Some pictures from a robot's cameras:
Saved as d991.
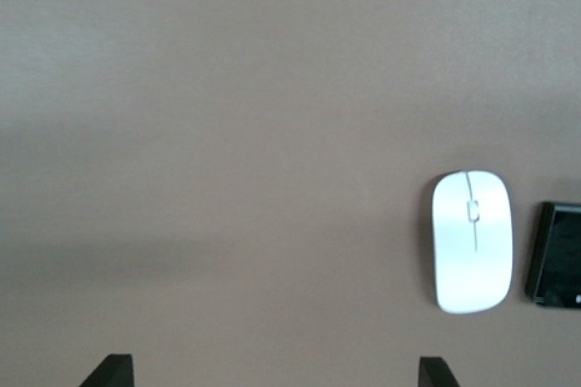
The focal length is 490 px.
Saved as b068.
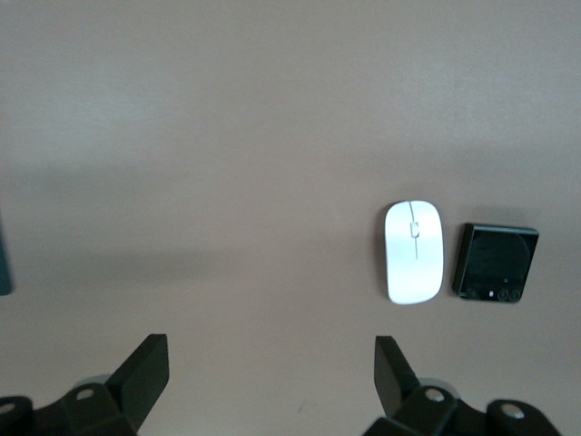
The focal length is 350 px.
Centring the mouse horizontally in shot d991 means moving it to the left.
